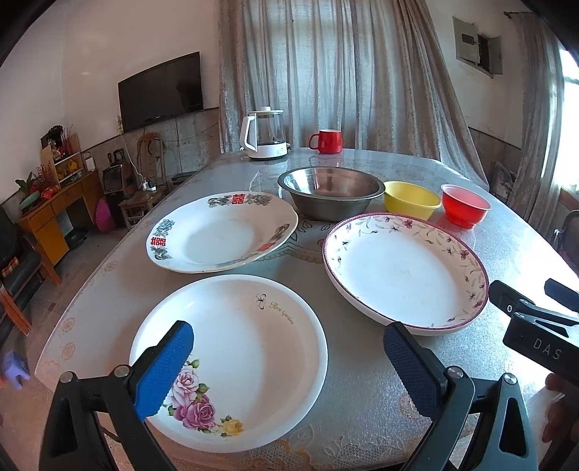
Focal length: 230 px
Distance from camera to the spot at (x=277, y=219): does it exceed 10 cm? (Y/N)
Y
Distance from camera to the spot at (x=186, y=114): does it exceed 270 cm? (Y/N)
N
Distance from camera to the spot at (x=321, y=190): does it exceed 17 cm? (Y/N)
Y
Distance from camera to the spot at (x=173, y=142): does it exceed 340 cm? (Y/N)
N
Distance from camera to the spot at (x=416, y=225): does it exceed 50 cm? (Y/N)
N
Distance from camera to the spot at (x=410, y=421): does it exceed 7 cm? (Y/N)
Y
